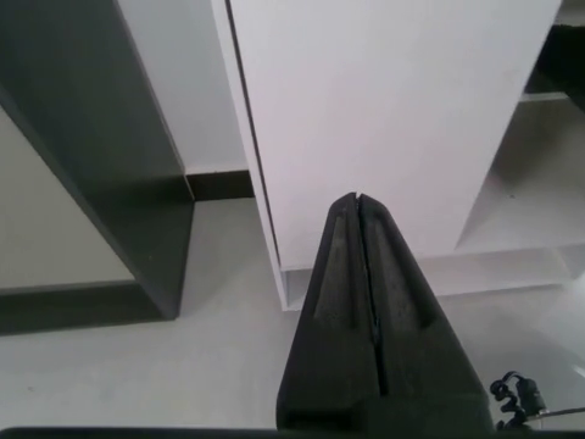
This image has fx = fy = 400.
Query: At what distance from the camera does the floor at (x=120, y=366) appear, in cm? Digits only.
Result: 61.7
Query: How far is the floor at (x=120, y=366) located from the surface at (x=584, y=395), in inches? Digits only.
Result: 27.0
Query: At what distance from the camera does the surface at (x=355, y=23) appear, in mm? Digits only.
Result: 293
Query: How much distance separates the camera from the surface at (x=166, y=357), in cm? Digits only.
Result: 61.9
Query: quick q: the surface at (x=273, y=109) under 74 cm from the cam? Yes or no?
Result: yes
